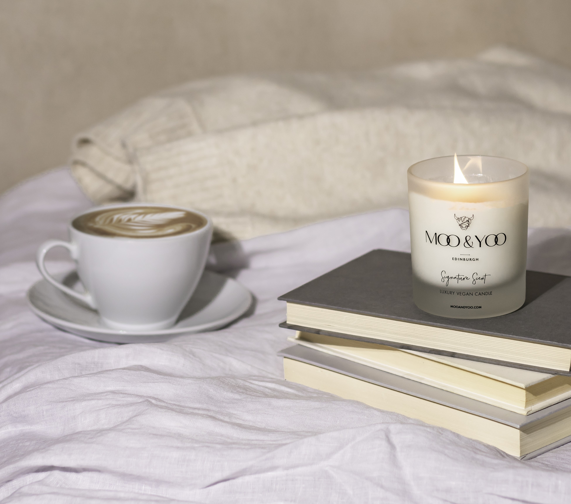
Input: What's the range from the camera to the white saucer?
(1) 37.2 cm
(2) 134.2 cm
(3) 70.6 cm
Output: (3)
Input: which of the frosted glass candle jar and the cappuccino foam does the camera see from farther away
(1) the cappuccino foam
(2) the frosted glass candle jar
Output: (1)
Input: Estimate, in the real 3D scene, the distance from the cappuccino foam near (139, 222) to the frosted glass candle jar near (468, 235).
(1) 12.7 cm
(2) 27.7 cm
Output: (2)
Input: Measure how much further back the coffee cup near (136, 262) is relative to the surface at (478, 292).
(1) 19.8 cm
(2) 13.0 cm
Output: (2)
